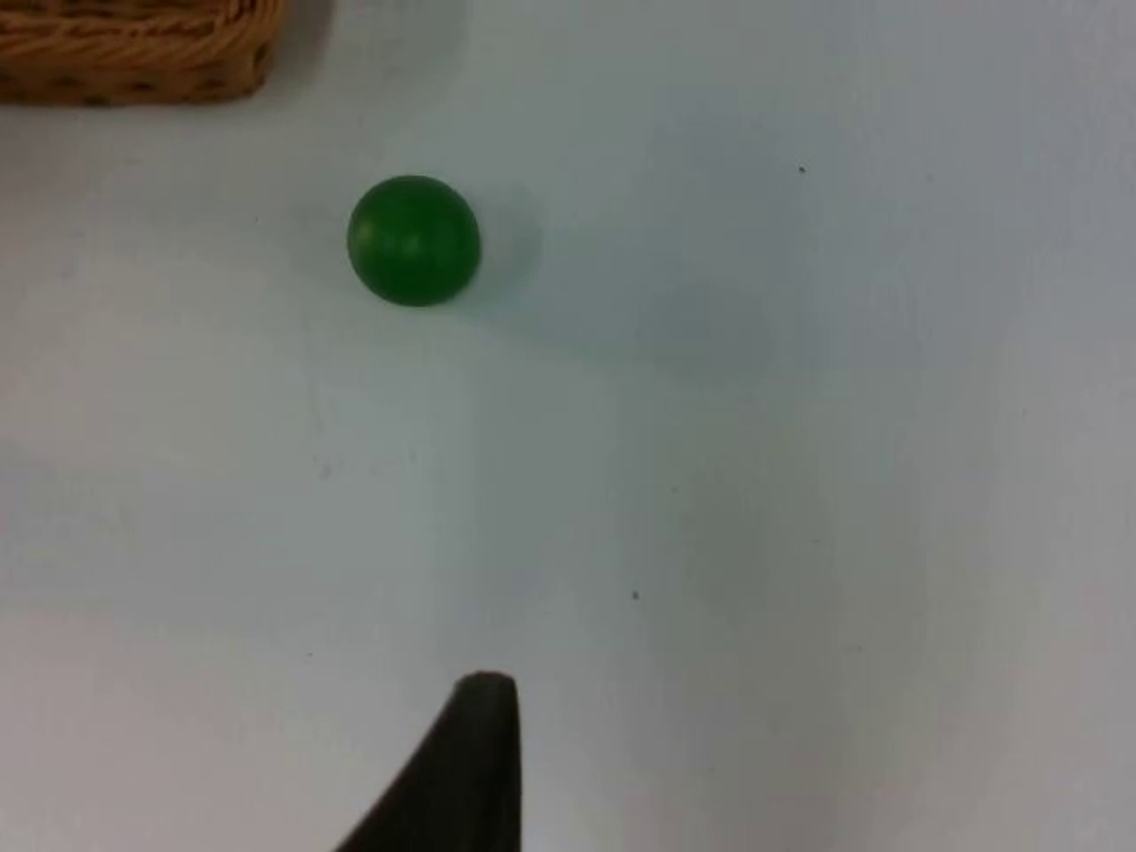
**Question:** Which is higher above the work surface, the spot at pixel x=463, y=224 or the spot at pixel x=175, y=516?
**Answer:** the spot at pixel x=463, y=224

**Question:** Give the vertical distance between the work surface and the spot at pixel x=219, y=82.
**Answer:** around 1.0 inches

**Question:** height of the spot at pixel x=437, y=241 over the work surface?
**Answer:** around 1.4 inches

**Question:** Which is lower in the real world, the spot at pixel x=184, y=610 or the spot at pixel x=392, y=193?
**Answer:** the spot at pixel x=184, y=610

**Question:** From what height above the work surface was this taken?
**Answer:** around 14.2 inches

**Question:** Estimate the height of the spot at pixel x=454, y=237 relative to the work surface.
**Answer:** around 1.3 inches

